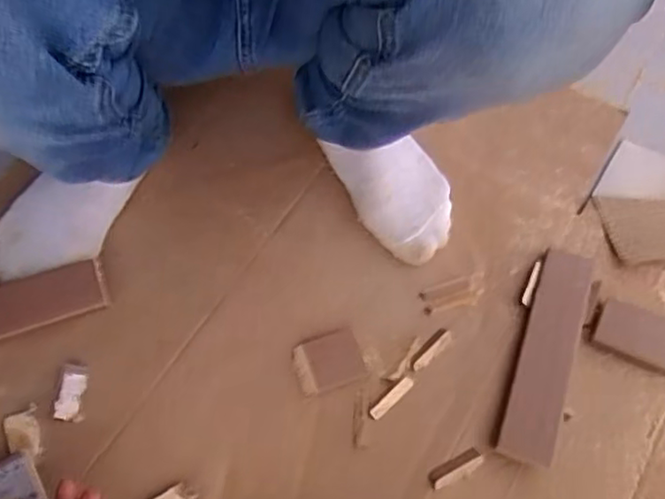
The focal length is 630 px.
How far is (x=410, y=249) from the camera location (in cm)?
62.2

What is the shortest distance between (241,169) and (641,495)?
1.600 ft

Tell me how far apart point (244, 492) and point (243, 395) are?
82 millimetres

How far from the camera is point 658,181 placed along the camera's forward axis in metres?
0.68

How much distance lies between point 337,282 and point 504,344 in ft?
0.56

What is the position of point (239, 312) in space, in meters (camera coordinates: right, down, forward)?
(-0.090, 0.061, 0.606)

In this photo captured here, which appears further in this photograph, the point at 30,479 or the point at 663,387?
the point at 663,387

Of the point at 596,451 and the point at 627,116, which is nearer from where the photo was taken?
the point at 596,451

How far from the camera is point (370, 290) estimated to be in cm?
61.9

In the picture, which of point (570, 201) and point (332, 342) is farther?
point (570, 201)

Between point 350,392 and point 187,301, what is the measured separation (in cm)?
18.2

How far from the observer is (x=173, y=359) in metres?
0.59

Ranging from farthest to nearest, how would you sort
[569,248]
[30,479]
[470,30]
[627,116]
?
[627,116], [569,248], [30,479], [470,30]

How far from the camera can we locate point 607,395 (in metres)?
0.58

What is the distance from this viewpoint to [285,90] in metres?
0.71

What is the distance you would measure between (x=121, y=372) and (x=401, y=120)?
34.4cm

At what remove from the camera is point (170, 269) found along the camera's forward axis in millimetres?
627

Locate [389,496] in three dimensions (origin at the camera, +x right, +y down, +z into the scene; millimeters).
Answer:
(48, 209, 535)

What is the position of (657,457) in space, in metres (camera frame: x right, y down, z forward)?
(0.281, 0.180, 0.546)

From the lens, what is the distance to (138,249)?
63.6 centimetres

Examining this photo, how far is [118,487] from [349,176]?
0.36m

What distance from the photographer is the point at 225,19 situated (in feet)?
1.58

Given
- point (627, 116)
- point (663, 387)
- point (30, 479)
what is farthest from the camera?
point (627, 116)
